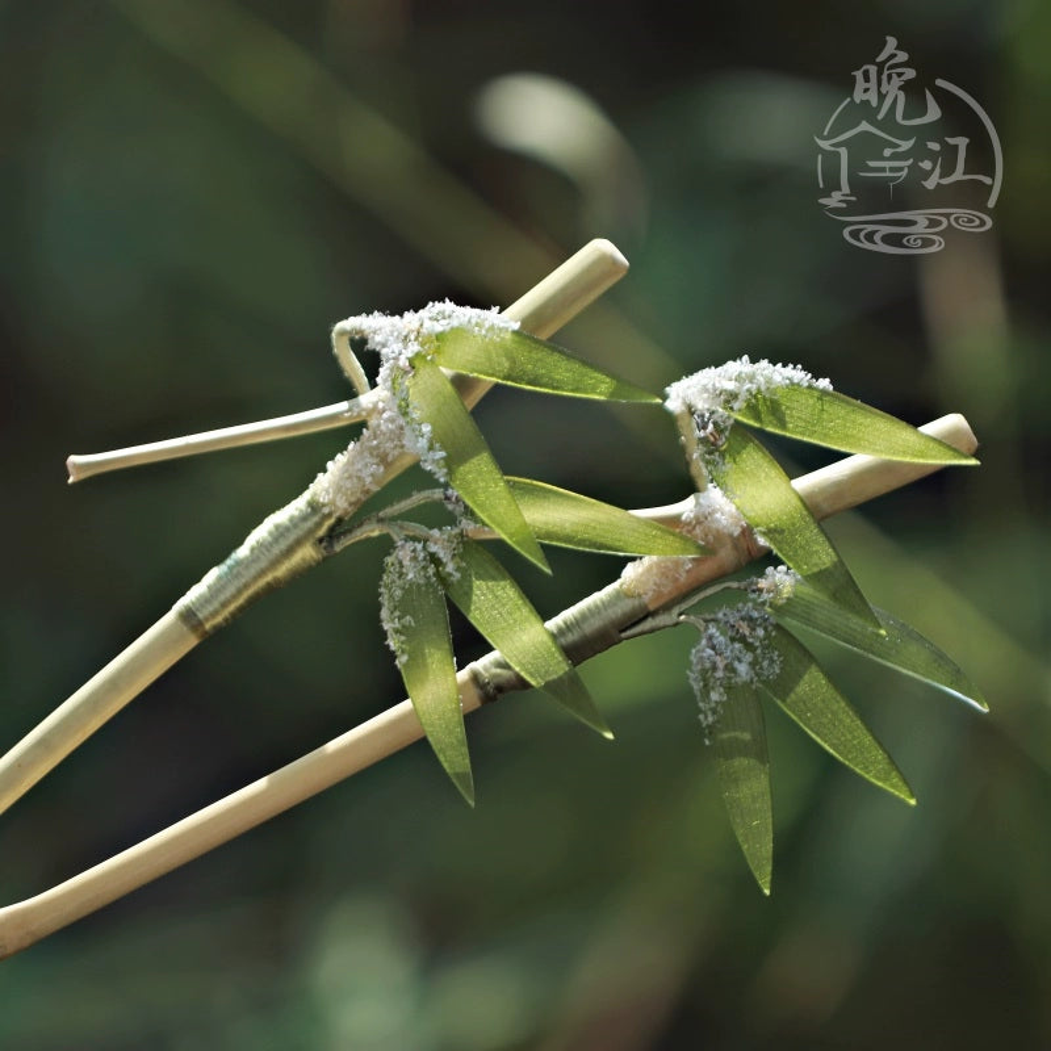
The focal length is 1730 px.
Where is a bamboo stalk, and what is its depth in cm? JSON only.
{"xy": [218, 440], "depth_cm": 24.4}
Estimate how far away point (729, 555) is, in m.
0.245
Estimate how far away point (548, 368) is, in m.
0.232
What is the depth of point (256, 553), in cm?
24.6
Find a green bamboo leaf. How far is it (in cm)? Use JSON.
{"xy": [427, 656], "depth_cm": 23.7}
